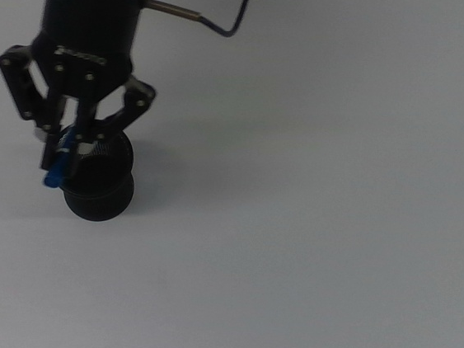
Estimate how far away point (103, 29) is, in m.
0.545
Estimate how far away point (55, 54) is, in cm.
58.3
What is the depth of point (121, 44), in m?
0.562
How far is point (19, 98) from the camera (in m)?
0.602
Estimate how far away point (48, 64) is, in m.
0.587
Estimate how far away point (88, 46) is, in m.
0.549
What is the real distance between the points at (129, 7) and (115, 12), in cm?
1.2
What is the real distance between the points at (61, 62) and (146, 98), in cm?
7.3
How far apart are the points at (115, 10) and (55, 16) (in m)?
0.046
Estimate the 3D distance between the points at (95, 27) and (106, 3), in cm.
2.0
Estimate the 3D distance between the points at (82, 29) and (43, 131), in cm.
11.7
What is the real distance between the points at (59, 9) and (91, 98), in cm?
8.0
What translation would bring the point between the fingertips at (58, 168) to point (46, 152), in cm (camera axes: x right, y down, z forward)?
-0.7, -1.5, -1.7
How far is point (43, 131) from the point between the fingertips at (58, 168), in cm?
4.0
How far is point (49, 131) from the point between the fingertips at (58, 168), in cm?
4.3
